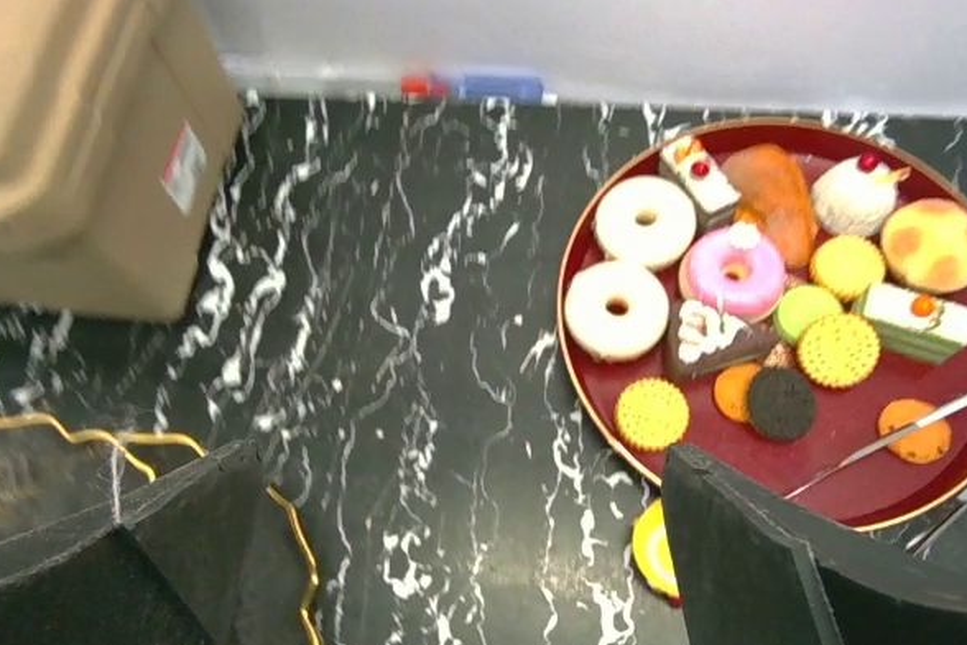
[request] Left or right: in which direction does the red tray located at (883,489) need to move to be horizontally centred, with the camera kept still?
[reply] left
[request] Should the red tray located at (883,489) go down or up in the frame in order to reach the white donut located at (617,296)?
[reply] up
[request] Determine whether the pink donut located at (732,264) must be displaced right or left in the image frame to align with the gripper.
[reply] left
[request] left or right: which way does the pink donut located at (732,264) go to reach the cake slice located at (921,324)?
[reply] right
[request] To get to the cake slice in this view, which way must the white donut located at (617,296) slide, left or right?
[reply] right
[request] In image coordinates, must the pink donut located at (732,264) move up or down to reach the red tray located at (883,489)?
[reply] down
